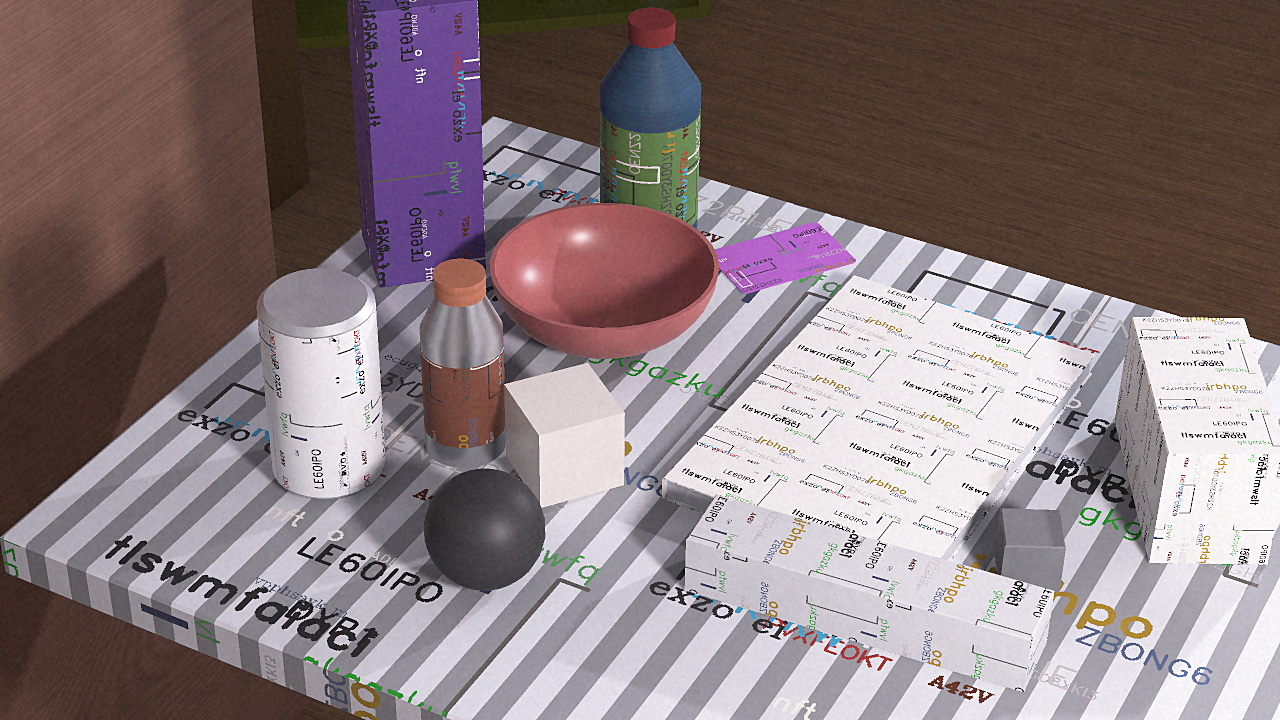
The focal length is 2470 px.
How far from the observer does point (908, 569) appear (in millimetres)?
1323

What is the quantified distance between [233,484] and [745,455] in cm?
29.8

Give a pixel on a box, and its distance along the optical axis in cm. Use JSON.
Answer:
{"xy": [869, 591], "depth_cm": 130.8}

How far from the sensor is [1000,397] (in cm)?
148.6

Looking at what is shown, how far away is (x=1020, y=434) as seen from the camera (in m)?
1.457

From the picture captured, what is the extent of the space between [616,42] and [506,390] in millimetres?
1908

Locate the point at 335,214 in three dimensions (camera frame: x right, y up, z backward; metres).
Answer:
(-0.362, 0.173, -2.935)

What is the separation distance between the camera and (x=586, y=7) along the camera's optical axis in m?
3.326

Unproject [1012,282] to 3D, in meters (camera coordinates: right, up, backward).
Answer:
(0.244, 0.051, -1.614)

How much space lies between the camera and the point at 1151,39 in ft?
10.849

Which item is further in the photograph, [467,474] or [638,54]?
[638,54]

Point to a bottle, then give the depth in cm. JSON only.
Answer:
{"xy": [651, 122], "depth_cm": 157.1}

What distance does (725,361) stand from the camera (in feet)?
5.050

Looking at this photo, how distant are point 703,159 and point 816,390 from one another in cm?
157.8

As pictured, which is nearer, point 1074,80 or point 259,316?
point 259,316

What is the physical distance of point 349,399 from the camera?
4.542 ft

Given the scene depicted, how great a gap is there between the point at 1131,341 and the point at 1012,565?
0.174 metres

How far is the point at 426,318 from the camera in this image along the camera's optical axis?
4.628 ft

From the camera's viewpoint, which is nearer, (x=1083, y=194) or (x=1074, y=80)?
(x=1083, y=194)
